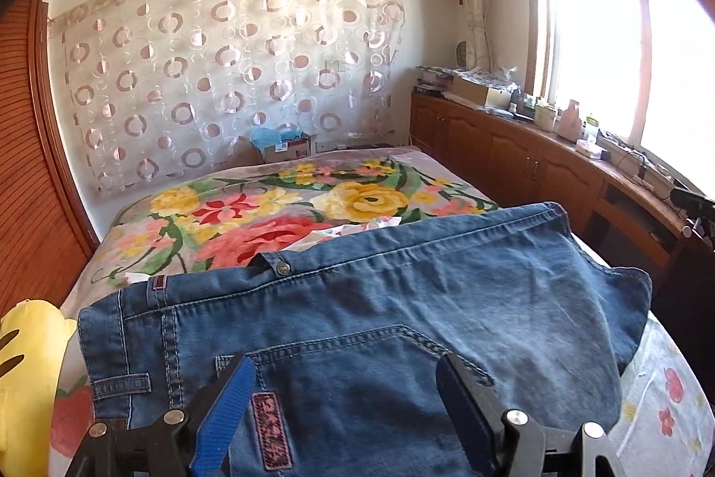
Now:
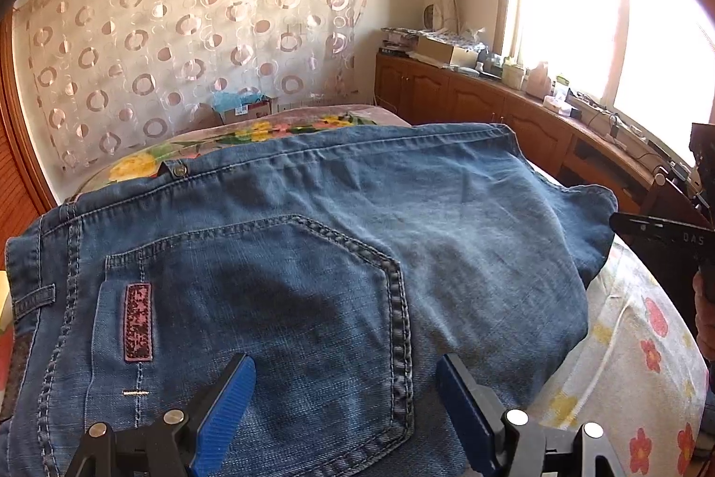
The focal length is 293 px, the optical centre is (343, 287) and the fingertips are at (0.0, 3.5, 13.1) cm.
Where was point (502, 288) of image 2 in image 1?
[566, 392]
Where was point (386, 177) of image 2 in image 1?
[467, 277]
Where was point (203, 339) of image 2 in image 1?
[340, 449]
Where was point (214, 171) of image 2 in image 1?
[317, 271]
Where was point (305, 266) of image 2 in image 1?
[423, 383]
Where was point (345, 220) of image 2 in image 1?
[444, 331]
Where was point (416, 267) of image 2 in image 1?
[505, 380]
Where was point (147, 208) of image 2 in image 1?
[250, 305]
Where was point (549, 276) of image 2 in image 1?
[598, 380]
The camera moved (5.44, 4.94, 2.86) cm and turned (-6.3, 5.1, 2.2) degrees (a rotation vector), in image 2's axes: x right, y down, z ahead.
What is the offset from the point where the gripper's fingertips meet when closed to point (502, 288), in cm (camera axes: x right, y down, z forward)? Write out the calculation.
Match in image 1: (566, 392)
Lens distortion: too large to triangulate
Depth: about 13.9 cm
Right of the camera: about 8.5 cm
Down from the camera: about 0.0 cm
From the fingertips = (right, down, depth) - fingertips = (8.5, 0.0, 13.9) - (0.0, 3.5, 13.1) = (8.5, -3.5, 0.8) cm
Would the fingertips close on that exact spot? no
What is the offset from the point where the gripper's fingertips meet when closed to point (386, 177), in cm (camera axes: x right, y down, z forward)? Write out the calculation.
Match in image 1: (467, 277)
Lens distortion: too large to triangulate
Depth: about 22.6 cm
Right of the camera: about 3.5 cm
Down from the camera: about -9.0 cm
From the fingertips = (right, down, depth) - fingertips = (3.5, -9.0, 22.6) - (0.0, 3.5, 13.1) = (3.5, -12.5, 9.5) cm
Would the fingertips close on that exact spot? no
